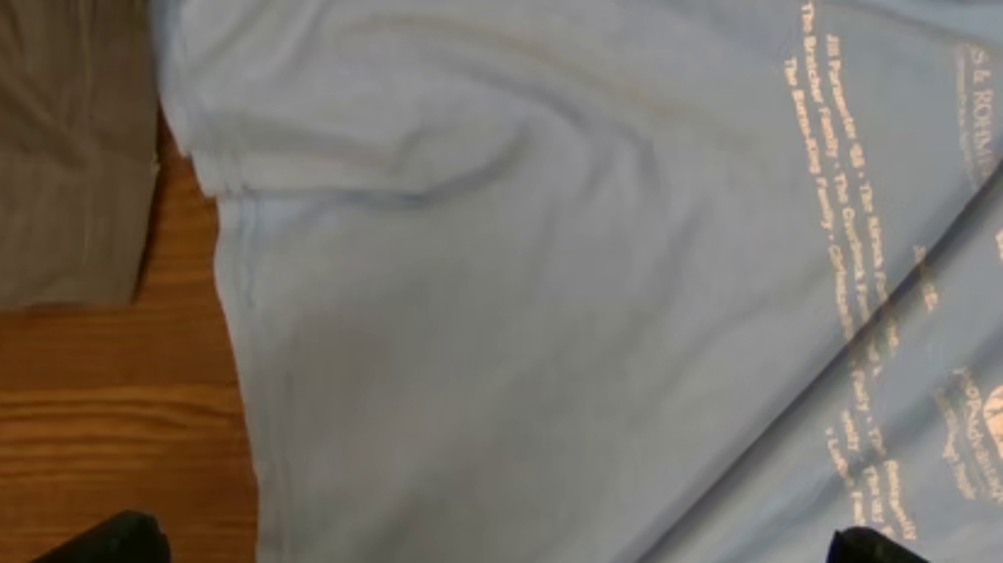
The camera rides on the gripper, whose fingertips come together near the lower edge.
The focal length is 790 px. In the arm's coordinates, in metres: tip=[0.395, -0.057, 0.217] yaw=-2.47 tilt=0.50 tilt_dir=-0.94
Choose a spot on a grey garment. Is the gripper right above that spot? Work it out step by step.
Grey garment: at (727, 144)
Spot straight below the gripper: (484, 388)
Gap right in the picture: about 0.098 m
Gap up in the picture: about 0.099 m
Picture right, in the arm's axes = (cos(yaw), sin(yaw)) = (cos(-2.47), sin(-2.47)) = (-0.783, -0.622)
Picture up, in the arm's axes = (-sin(yaw), cos(yaw)) = (0.622, -0.783)
Move = gap right * picture right + gap up * picture up = 0.098 * (-0.783, -0.622) + 0.099 * (0.622, -0.783) = (-0.015, -0.138) m
Goal = tip + move = (0.395, -0.057) + (-0.015, -0.138) = (0.380, -0.195) m
Distance to move = sqrt((-0.015)^2 + (-0.138)^2) = 0.139 m
Lined up (within 0.02 m)? 0.139 >= 0.02, so no
